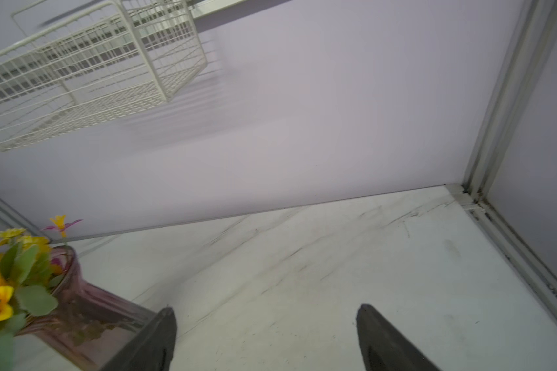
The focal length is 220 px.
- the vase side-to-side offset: left 8.3 inches
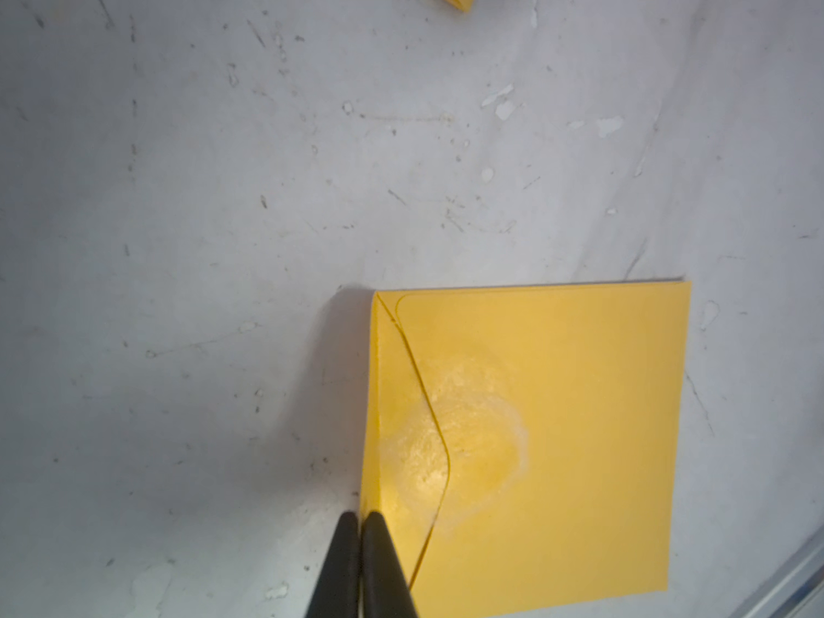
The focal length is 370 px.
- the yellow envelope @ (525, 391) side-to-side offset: right 2.1 inches
